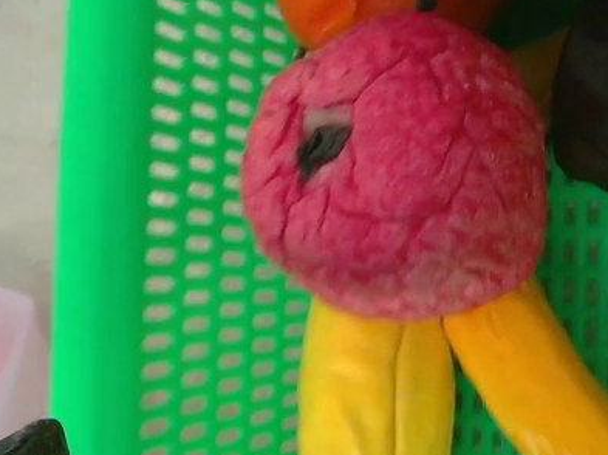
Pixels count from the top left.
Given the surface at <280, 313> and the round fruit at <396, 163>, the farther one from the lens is the surface at <280, 313>.
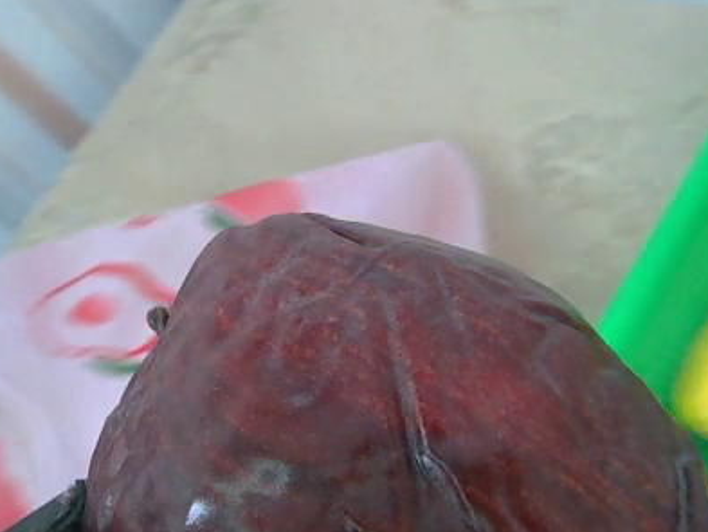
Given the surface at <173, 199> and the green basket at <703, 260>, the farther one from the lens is the surface at <173, 199>.
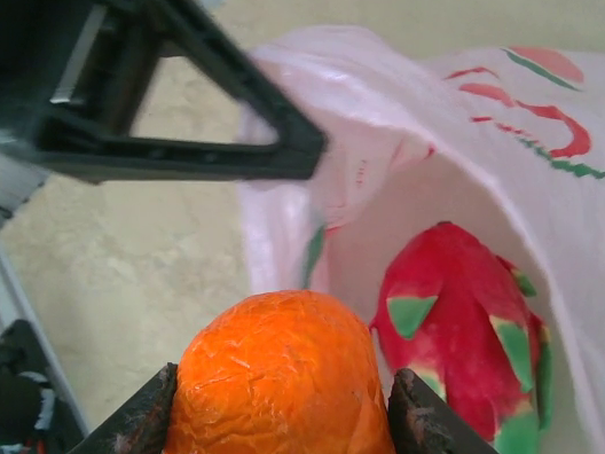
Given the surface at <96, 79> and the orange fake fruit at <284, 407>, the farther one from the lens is the surface at <96, 79>.
